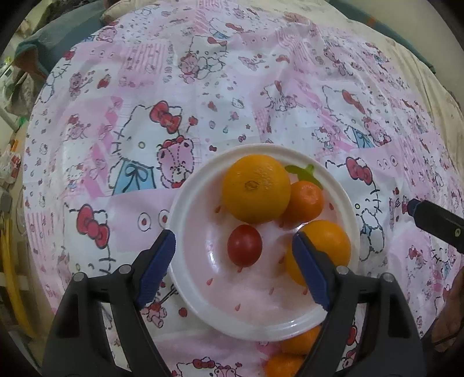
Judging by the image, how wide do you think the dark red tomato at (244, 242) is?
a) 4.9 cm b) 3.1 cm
b
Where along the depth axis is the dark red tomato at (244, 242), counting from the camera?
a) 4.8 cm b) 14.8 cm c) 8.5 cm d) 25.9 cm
b
